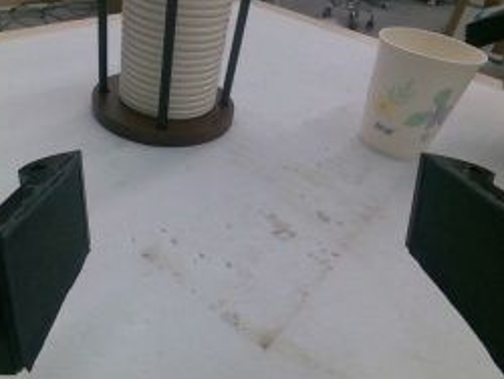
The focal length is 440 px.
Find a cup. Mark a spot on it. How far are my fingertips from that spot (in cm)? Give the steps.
Where the fingertips would meet: at (247, 202), depth ≈ 11.4 cm
Cup: at (428, 63), depth ≈ 28.0 cm
Ahead = object depth - fingertip depth = 28.0 - 11.4 = 16.6 cm
Right of the fingertips ≈ 13.1 cm
Down from the fingertips ≈ -7.8 cm
Distance = √(ahead² + right² + down²) = √(16.6² + 13.1² + (-7.8)²) = 22.5 cm
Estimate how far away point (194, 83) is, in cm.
29.8
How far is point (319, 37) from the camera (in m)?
0.574
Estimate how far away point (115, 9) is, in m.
2.647
